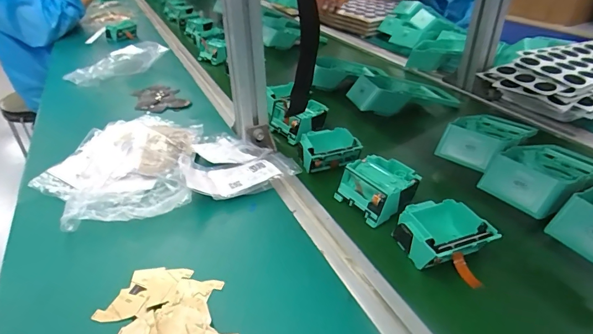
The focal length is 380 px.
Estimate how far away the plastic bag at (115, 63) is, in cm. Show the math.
Endpoints: (62, 79), (168, 49)
Physical size: about 25.3 cm
Size in pixels = sqrt((168 - 62)^2 + (79 - 49)^2) = 110 px
Depth = focal length * physical size / size in pixels = 380 * 25.3 / 110 = 87.4 cm
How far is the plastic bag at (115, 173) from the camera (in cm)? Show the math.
Endpoints: (28, 185), (191, 153)
Physical size: about 22.9 cm
Size in pixels = sqrt((191 - 28)^2 + (185 - 153)^2) = 166 px
Depth = focal length * physical size / size in pixels = 380 * 22.9 / 166 = 52.4 cm
